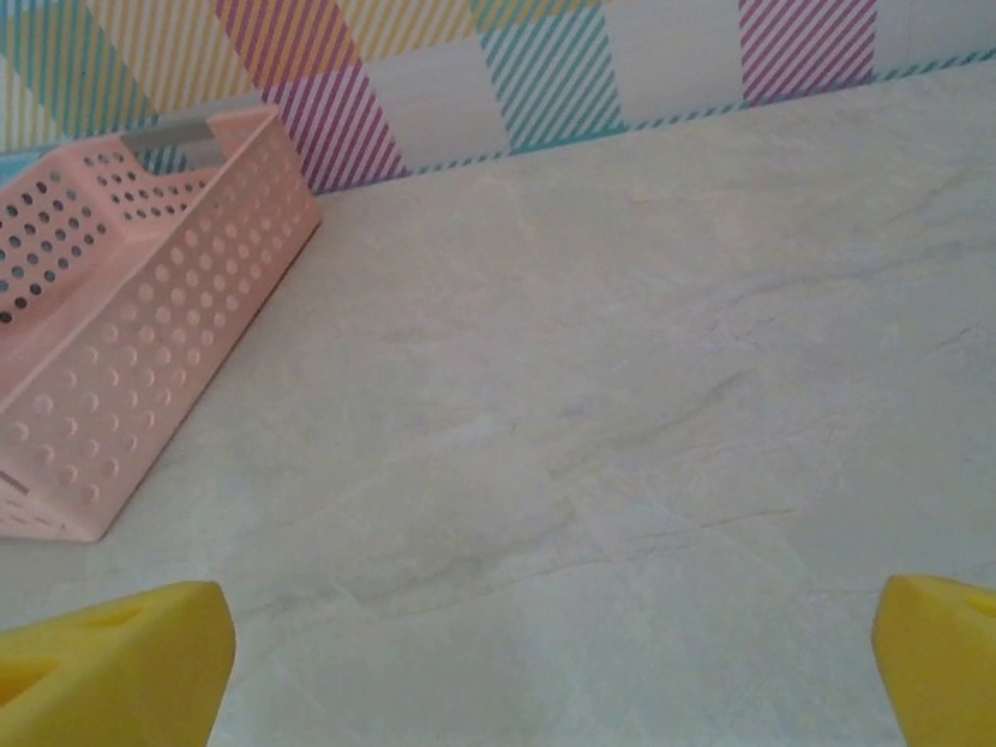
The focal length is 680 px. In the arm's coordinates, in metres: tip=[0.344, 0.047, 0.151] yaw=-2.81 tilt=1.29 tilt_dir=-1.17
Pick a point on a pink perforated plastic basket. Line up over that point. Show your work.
Pink perforated plastic basket: at (120, 340)
Where the gripper would land: below the image
Gap right in the image ≈ -0.225 m
Gap up in the image ≈ 0.197 m
Image right, in the arm's axes = (cos(yaw), sin(yaw)) = (cos(-2.81), sin(-2.81)) = (-0.946, -0.326)
Image up, in the arm's axes = (-sin(yaw), cos(yaw)) = (0.326, -0.946)
Move = gap right × image right + gap up × image up = -0.225 × (-0.946, -0.326) + 0.197 × (0.326, -0.946) = (0.277, -0.113) m
New position = tip + move = (0.344, 0.047) + (0.277, -0.113) = (0.621, -0.066) m
Distance to move = √(0.277² + (-0.113)²) = 0.299 m
Lined up already (within 0.02 m)? 0.299 ≥ 0.02, so no
